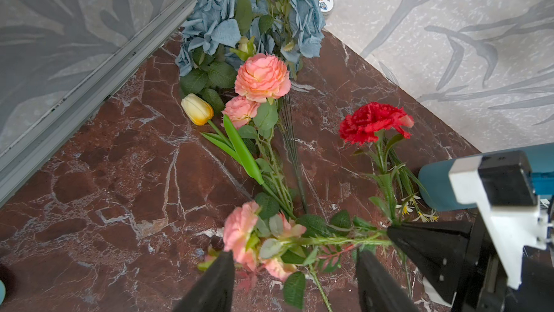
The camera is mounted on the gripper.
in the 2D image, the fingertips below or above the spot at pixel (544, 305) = above
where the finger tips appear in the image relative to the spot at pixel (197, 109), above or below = below
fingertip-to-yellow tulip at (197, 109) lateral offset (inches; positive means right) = -5.5
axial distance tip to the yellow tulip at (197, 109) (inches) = 8.9
